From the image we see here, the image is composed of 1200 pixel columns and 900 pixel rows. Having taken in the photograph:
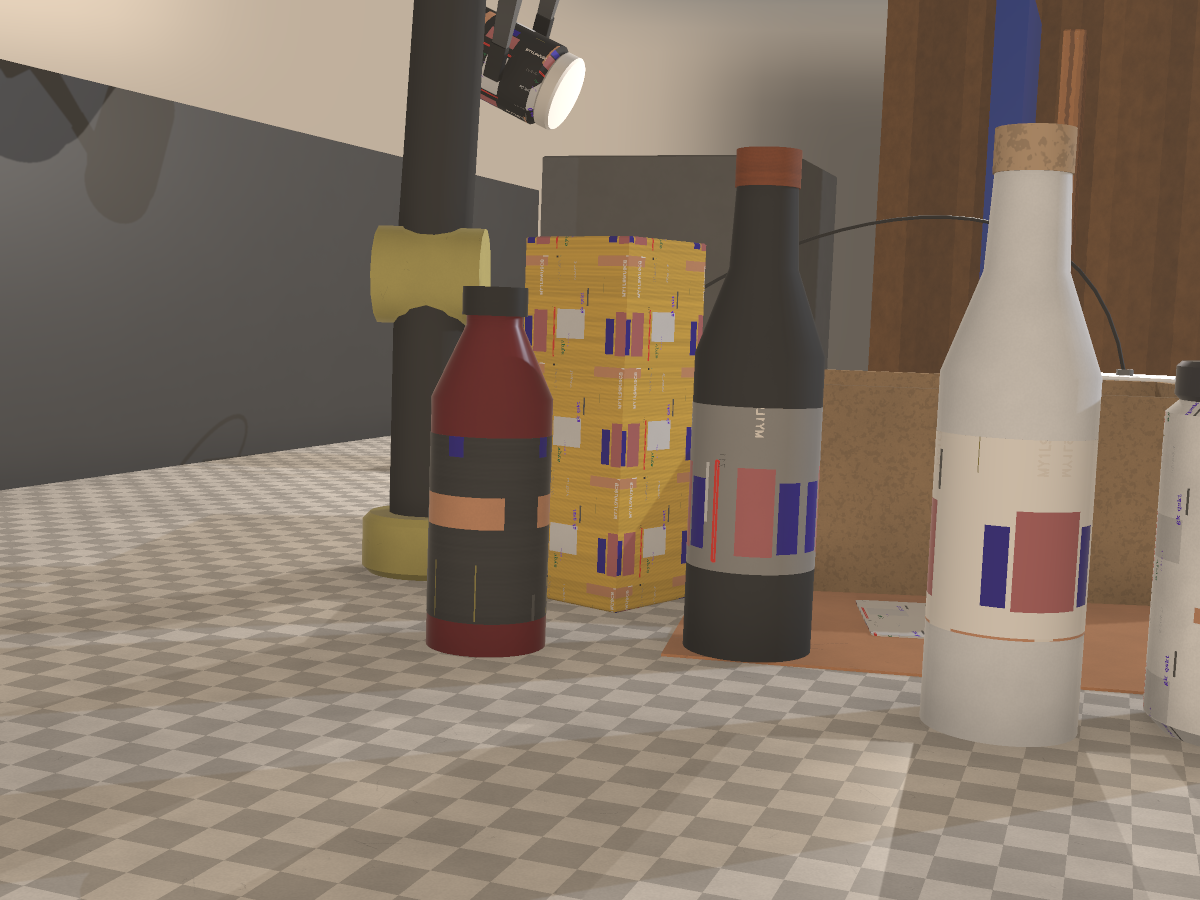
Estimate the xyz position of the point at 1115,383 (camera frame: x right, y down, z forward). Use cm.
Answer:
(38.2, -4.9, 103.2)

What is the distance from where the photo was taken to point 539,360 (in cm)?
75.3

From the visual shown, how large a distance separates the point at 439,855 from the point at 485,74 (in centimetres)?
89.9

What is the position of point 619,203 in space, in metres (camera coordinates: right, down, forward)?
(0.044, -0.556, 3.147)

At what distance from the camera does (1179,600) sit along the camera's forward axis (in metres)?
0.529

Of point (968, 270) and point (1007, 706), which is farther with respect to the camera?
point (968, 270)

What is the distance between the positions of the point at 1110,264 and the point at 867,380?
14.625 ft

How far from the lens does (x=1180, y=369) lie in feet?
1.763

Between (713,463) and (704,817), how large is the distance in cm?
22.3

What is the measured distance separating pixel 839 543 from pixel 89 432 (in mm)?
696

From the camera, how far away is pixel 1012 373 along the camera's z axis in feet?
1.673

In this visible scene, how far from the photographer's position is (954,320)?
5.863 meters

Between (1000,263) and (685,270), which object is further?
(685,270)

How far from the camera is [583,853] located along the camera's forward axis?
1.322 feet

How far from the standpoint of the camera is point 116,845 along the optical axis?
396 millimetres

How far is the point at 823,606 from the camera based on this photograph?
0.759m

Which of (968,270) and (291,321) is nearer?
(291,321)
